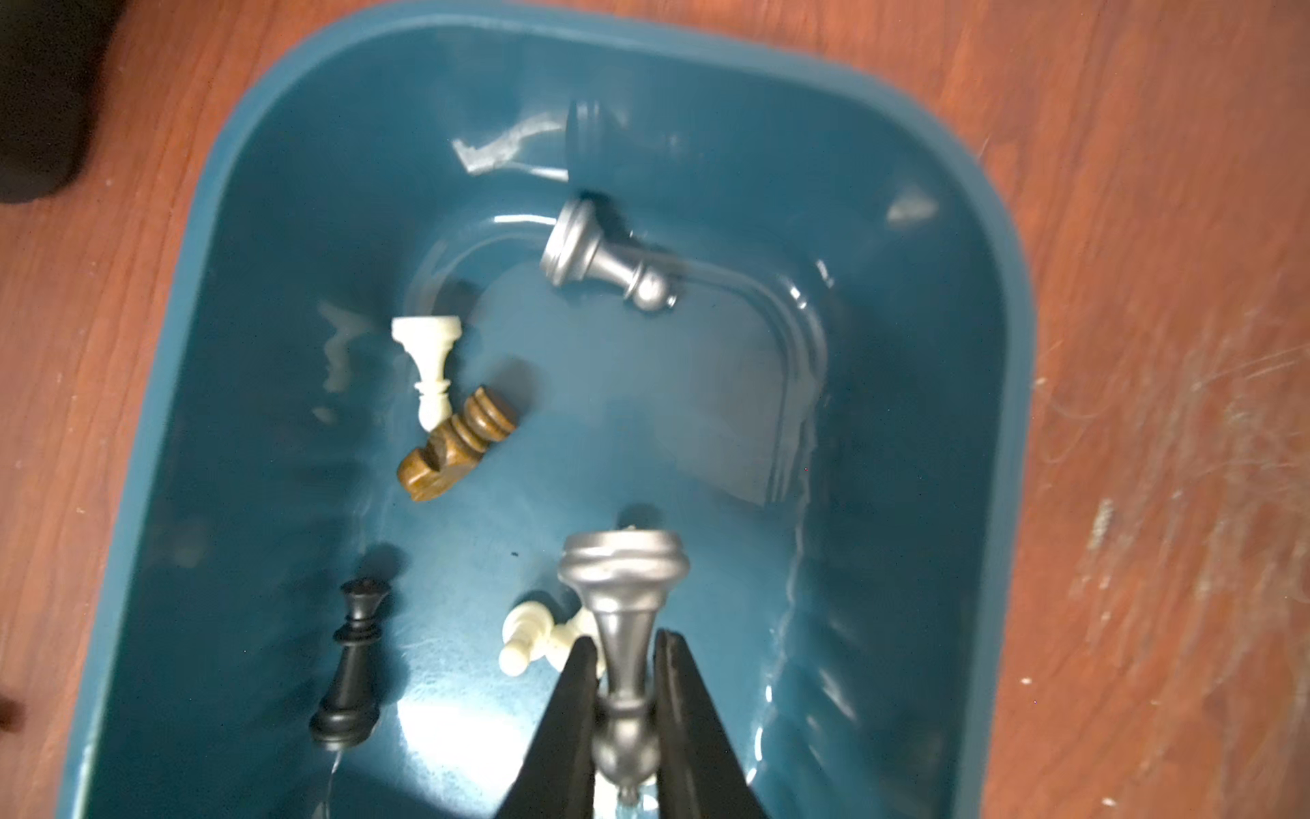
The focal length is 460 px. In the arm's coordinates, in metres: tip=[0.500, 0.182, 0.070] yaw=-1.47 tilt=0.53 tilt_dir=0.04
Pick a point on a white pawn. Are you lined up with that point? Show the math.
White pawn: at (425, 334)
Where the gripper would land: (640, 666)
Offset right in the image ~ -0.064 m
Offset up in the image ~ 0.073 m
Image right, in the arm's axes = (cos(yaw), sin(yaw)) = (cos(-1.47), sin(-1.47)) = (0.101, -0.995)
Image up, in the arm's axes = (-sin(yaw), cos(yaw)) = (0.995, 0.101)
Move = offset right * image right + offset up * image up = -0.064 * (0.101, -0.995) + 0.073 * (0.995, 0.101) = (0.066, 0.071) m
Goal = tip + move = (0.500, 0.182) + (0.066, 0.071) = (0.566, 0.253) m
Distance to move = sqrt(0.066**2 + 0.071**2) = 0.097 m
Lined up (within 0.02 m)? 0.097 >= 0.02, so no
